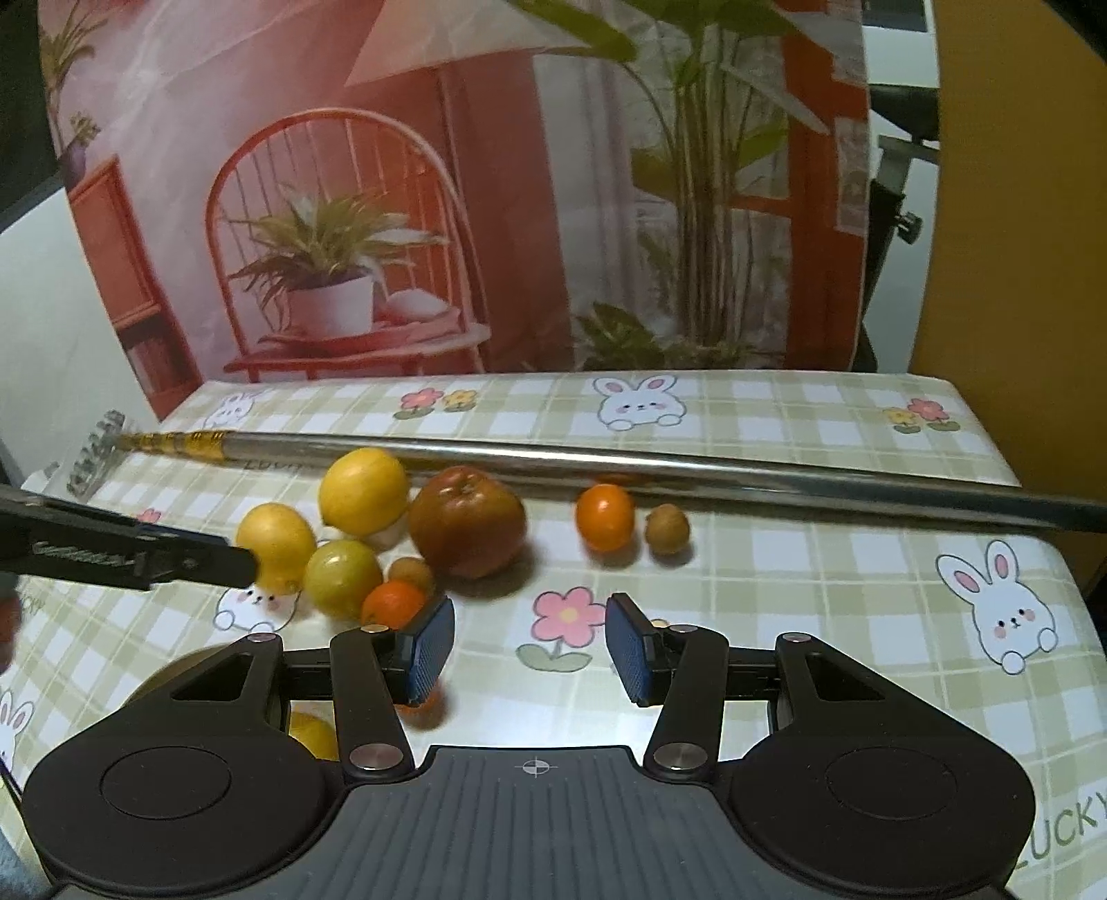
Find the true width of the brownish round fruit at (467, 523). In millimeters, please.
64 mm
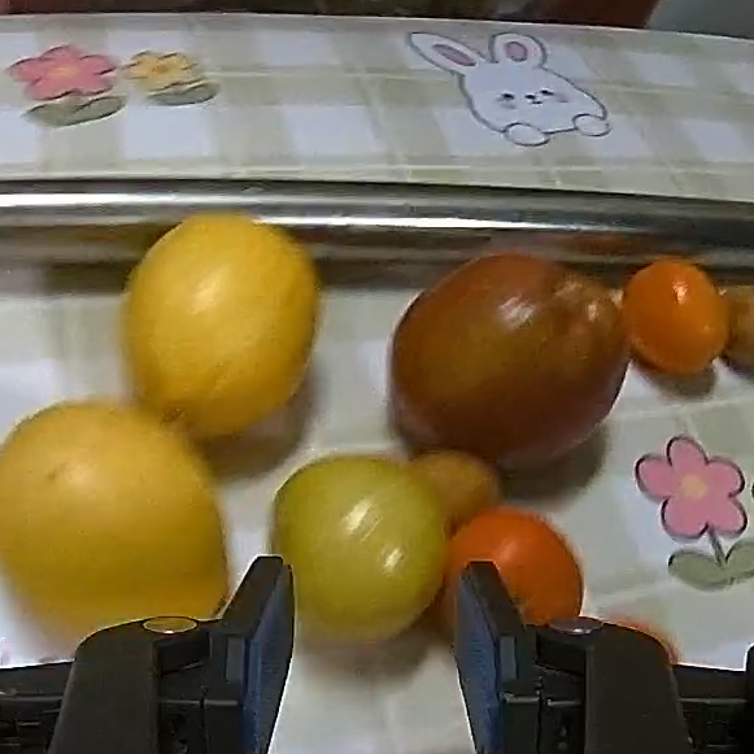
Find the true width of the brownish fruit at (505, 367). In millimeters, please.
66 mm
